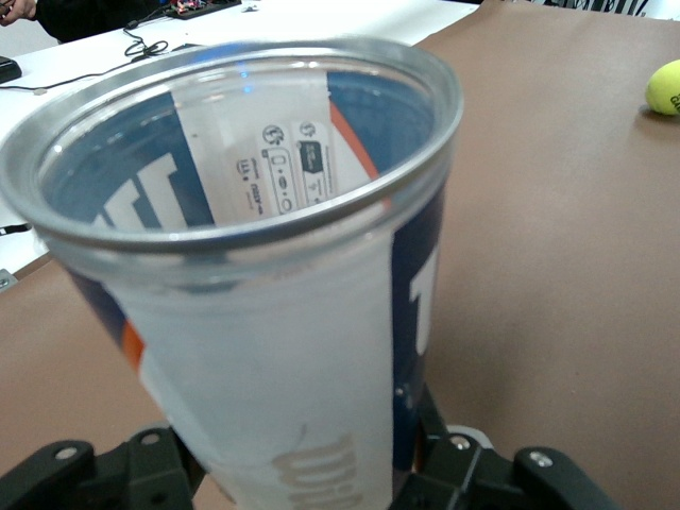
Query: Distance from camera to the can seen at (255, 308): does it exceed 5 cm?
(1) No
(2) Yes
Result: (2) Yes
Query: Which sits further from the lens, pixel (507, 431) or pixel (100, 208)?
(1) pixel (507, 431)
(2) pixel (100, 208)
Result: (1) pixel (507, 431)
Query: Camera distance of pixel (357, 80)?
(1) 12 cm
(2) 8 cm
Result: (1) 12 cm
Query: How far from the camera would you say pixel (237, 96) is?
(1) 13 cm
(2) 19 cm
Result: (1) 13 cm
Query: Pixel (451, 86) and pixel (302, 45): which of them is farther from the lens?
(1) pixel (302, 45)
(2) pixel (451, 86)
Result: (1) pixel (302, 45)
